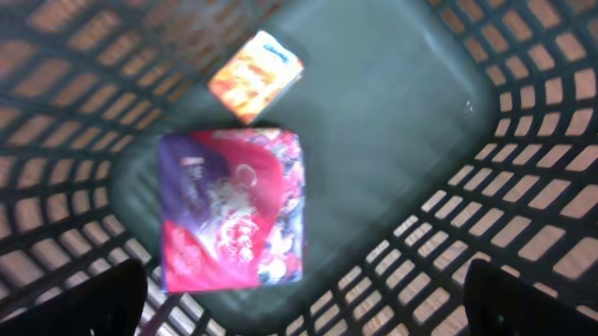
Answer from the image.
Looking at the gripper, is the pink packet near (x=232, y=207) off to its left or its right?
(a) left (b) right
a
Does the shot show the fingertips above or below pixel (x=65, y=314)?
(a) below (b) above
b
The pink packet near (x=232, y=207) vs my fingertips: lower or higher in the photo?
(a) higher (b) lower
a
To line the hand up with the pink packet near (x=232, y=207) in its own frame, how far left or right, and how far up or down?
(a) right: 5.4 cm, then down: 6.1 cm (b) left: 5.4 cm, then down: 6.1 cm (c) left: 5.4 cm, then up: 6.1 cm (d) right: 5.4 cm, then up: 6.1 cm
b
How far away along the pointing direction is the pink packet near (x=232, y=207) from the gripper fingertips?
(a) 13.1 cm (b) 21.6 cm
a
